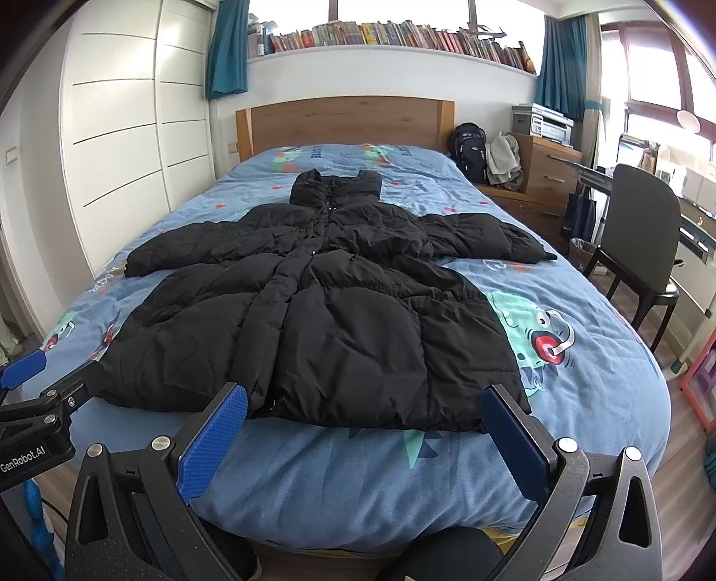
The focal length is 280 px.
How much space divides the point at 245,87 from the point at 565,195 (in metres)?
2.434

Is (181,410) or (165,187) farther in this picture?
(165,187)

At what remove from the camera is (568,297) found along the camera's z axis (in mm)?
435

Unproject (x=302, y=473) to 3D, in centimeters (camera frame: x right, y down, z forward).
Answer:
(-6.1, 17.0, 23.6)

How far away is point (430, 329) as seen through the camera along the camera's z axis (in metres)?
0.311

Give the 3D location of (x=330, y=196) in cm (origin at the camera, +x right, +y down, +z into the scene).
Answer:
(-9.4, -31.8, 76.1)

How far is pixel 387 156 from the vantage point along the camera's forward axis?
1420 mm

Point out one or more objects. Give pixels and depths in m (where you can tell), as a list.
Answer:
- black backpack [469, 145]: 1.514 m
- dark chair [639, 231]

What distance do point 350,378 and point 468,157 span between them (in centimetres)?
180.8

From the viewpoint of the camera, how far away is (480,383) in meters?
0.247

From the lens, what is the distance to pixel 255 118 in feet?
5.057

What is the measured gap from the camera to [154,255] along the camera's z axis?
1.796 feet

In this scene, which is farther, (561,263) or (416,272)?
(561,263)

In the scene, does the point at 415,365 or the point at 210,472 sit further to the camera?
the point at 415,365

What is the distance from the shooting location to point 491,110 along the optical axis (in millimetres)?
1494

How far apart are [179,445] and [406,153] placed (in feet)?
5.651

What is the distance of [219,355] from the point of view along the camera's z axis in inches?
10.20

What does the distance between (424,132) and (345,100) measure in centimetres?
59.0
